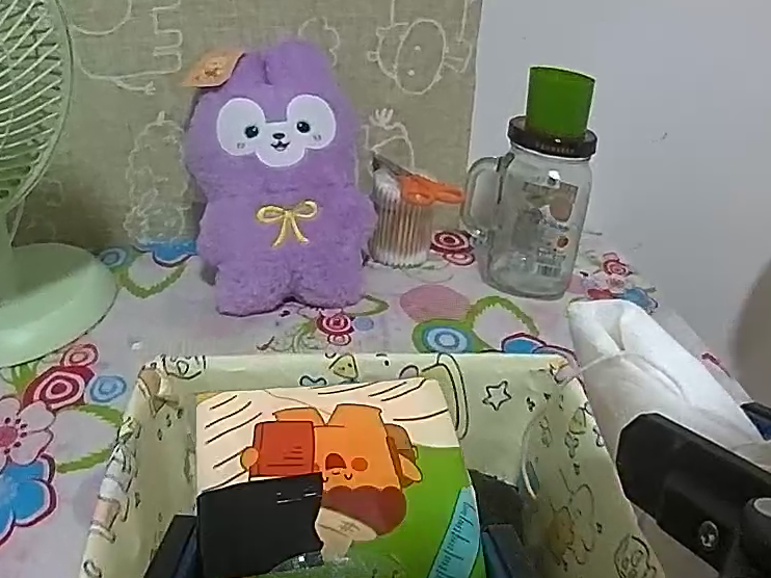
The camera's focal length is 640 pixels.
Picture this frame reflected across its vertical center line. On which side of the purple plush, right or left, does the green lid land?
left
Dragging a cursor across the photo from the left edge to the right edge, which would it pass first, the green lid or the purple plush?
the purple plush
If both sat the same distance from one lamp, which of the green lid or the purple plush would cast the larger shadow?
the purple plush
Which would you need a smaller bag to carry, the purple plush or the green lid?
the green lid
